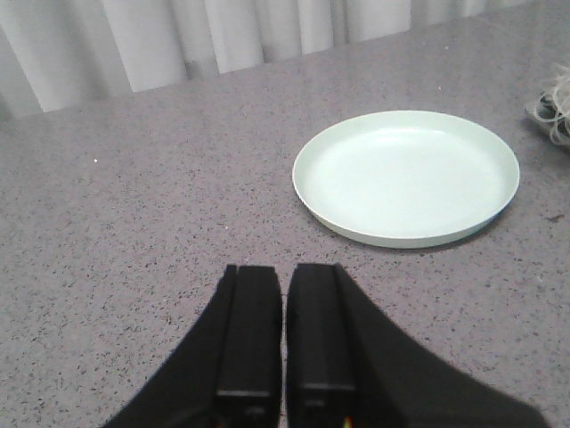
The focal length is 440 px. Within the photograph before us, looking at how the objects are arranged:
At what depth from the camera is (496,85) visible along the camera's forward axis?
499mm

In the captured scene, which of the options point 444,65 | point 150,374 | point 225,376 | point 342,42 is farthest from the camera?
point 342,42

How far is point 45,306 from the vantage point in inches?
13.03

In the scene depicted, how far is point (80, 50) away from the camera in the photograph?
62.9 centimetres

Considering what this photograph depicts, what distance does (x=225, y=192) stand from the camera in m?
0.413

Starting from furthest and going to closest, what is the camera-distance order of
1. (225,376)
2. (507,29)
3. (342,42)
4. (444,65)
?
(342,42) → (507,29) → (444,65) → (225,376)

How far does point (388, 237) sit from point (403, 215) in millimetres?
52

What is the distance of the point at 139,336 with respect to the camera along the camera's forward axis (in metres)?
0.296

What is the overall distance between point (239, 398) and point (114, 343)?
0.257m

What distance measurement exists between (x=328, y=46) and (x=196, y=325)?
2.110ft

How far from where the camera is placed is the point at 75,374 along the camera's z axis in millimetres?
279

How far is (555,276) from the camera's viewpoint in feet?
0.934

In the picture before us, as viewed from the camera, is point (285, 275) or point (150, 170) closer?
point (285, 275)

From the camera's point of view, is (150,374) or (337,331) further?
(150,374)

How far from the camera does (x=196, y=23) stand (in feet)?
2.131

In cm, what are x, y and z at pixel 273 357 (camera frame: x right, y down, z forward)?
(-0.2, 3.0, 8.0)

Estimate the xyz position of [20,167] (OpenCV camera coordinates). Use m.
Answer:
(-0.309, -0.031, 0.514)

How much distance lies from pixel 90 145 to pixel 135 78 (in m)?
0.152

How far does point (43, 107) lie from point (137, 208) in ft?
1.090

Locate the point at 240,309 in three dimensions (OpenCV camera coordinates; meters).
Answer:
(-0.010, 0.025, 0.094)

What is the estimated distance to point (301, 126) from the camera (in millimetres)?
494

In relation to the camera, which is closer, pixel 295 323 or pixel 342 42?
pixel 295 323

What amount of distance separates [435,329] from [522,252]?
91mm
